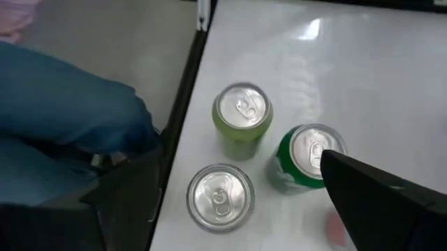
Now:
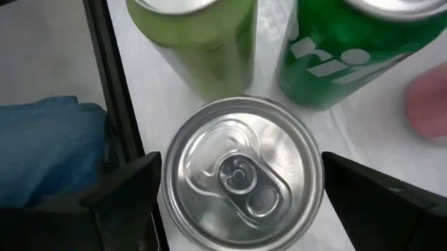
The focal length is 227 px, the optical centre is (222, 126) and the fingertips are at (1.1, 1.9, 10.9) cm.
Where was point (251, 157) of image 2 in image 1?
[227, 192]
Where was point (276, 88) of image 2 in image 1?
[264, 169]
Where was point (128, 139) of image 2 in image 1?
[168, 148]
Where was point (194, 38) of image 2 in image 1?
[233, 136]
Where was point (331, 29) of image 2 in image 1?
[284, 162]
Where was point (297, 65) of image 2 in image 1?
[273, 166]
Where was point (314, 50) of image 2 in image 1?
[279, 165]
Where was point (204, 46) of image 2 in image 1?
[235, 139]
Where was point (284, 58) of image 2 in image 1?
[272, 158]
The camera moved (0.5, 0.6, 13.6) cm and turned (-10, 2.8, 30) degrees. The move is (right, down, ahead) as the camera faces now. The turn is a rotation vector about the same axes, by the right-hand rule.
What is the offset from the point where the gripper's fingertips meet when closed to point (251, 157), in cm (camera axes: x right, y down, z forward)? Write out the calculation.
Same point in image 1: (227, 192)
Lens distortion: small
Without the rotation = (227, 192) rotated by (10, -2.8, -30) degrees = (238, 144)
Disparity in x = 238 − 251 = -13 px
Pixels from centre = 238 − 222 = 16 px
Depth = (focal length × move right − pixels from centre × move ahead) ÷ disparity = (227 × 0.5 − 16 × 13.6) ÷ (-13) = (113.5 − 217.6) ÷ (-13) = -104.1 ÷ (-13) = 8.0 cm
Right of the camera = (x − centre x) × depth ÷ focal length = (251 − 222) × 8.0 ÷ 227 = 1.0 cm
Down from the camera = (y − centre y) × depth ÷ focal length = (157 − 126) × 8.0 ÷ 227 = 1.1 cm
Offset = (right, down, depth) − fingertips = (1.0, 1.1, 8.0) − (1.1, 1.9, 10.9) = (-0.1, -0.8, -2.9) cm
Would the fingertips close on that exact spot? maybe
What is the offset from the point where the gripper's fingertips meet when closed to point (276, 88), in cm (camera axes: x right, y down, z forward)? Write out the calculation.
Same point in image 1: (264, 169)
Lens distortion: small
Without the rotation = (264, 169) rotated by (10, -2.8, -30) degrees = (258, 107)
Disparity in y = 107 − 88 = 19 px
Pixels from centre = 107 − 126 = -19 px
Depth = (focal length × move down − pixels from centre × move ahead) ÷ disparity = (227 × 0.6 − (-19) × 13.6) ÷ 19 = (136.2 − (-258.4)) ÷ 19 = 394.6 ÷ 19 = 20.8 cm
Right of the camera = (x − centre x) × depth ÷ focal length = (276 − 222) × 20.8 ÷ 227 = 4.9 cm
Down from the camera = (y − centre y) × depth ÷ focal length = (88 − 126) × 20.8 ÷ 227 = -3.5 cm
Offset = (right, down, depth) − fingertips = (4.9, -3.5, 20.8) − (1.1, 1.9, 10.9) = (3.8, -5.4, 9.9) cm
Would the fingertips close on that exact spot? no
